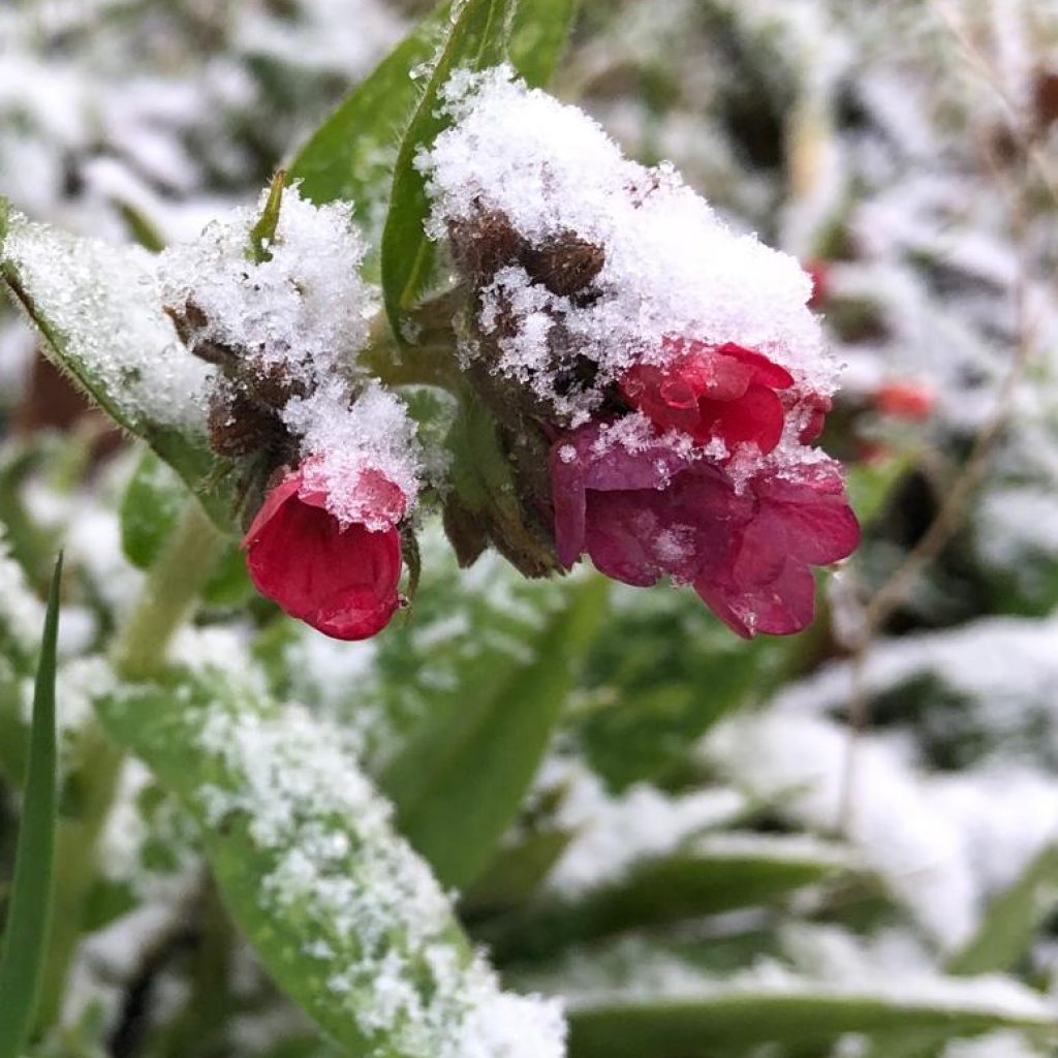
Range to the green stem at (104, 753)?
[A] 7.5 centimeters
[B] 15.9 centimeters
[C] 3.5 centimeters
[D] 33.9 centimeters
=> B
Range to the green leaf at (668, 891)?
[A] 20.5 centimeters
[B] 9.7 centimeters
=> A
